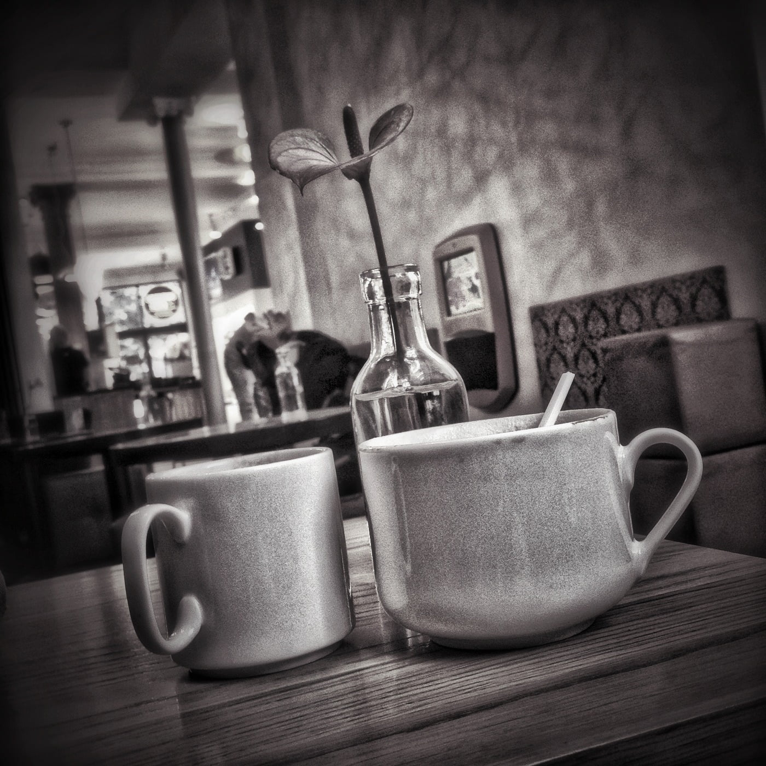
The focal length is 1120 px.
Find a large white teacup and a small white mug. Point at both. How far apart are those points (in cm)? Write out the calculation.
Large white teacup: at (509, 524), depth ≈ 42.2 cm
Small white mug: at (243, 562), depth ≈ 44.4 cm
Gap in the image plane ≈ 10.4 cm
Depth gap = 44.4 - 42.2 = 2.2 cm
Straight-line distance = sqrt(gap in the image plane^2 + depth gap^2) = sqrt(10.4^2 + 2.2^2) = 10.6 cm
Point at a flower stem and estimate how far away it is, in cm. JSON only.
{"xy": [373, 221], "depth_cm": 56.2}
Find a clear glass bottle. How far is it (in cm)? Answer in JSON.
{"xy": [401, 365], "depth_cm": 57.1}
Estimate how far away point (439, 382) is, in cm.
57.3
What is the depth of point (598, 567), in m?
0.43
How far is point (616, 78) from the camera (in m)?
0.84
